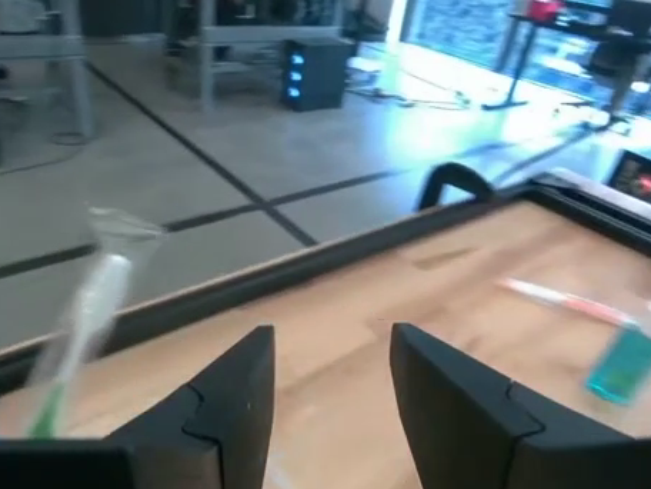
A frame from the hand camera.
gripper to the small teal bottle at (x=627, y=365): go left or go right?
right
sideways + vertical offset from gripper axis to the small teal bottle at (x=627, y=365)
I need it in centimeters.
24.1 centimeters to the right, 13.7 centimeters down
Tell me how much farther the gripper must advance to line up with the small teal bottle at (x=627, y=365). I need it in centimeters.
approx. 20.4 centimeters
